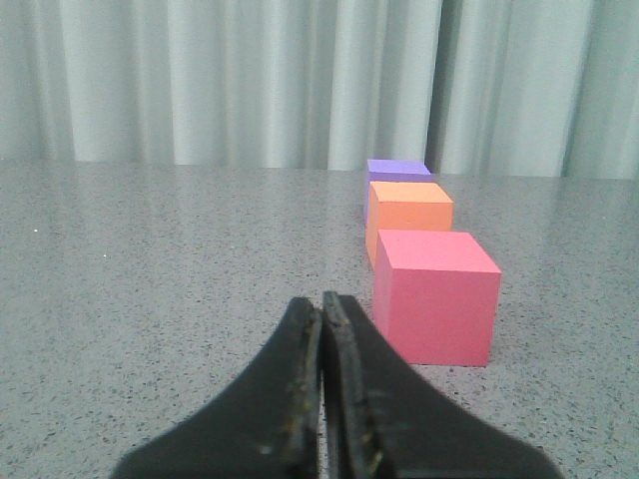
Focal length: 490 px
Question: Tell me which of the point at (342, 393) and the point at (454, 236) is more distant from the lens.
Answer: point at (454, 236)

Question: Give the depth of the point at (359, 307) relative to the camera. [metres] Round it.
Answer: 0.11

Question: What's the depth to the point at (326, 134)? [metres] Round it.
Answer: 0.75

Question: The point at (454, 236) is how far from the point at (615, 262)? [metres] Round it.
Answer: 0.22

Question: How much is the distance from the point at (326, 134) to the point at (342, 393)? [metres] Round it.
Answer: 0.68

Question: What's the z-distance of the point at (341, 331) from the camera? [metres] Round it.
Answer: 0.10

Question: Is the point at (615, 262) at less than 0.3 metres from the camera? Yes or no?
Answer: No

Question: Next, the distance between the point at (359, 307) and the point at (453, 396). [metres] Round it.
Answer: 0.18

